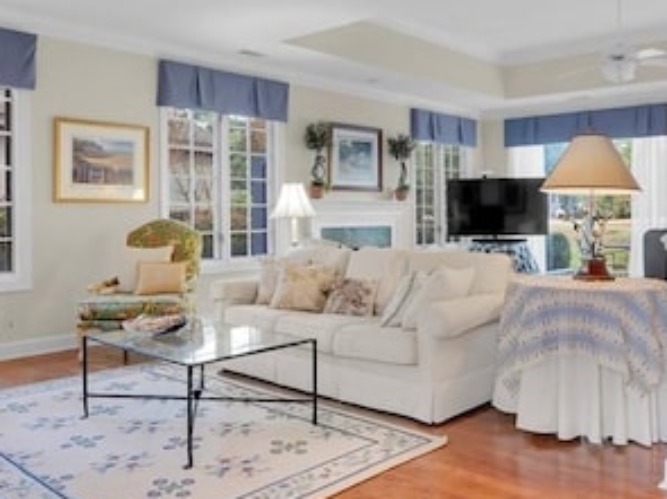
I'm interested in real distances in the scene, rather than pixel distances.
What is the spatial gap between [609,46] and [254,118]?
3.76 m

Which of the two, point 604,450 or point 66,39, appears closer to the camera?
point 604,450

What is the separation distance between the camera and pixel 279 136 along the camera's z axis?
6917mm

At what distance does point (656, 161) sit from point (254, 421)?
21.2ft

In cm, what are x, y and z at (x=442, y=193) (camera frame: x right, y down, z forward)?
(149, -78, 894)

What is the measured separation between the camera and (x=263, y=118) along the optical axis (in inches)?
264

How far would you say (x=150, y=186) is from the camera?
5988mm

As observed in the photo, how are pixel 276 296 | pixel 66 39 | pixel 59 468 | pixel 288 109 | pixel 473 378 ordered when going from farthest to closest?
pixel 288 109
pixel 66 39
pixel 276 296
pixel 473 378
pixel 59 468

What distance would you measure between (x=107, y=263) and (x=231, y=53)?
2227 millimetres

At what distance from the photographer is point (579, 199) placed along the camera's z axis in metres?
9.11

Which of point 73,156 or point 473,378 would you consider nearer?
point 473,378

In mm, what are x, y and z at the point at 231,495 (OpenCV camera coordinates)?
(-402, 982, 2758)

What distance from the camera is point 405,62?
659 centimetres

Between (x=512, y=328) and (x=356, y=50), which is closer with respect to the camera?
(x=512, y=328)

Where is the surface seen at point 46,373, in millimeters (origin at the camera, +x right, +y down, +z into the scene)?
(-1987, 851, 4779)

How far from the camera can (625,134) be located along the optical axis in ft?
25.9

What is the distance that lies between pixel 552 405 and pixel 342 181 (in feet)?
14.9

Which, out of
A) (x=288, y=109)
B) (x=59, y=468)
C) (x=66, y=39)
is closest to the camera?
(x=59, y=468)

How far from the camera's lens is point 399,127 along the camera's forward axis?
8106 millimetres

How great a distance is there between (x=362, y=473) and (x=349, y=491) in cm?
17

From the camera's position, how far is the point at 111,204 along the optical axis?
228 inches

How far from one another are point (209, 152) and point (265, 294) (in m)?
2.28

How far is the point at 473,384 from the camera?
3768 mm
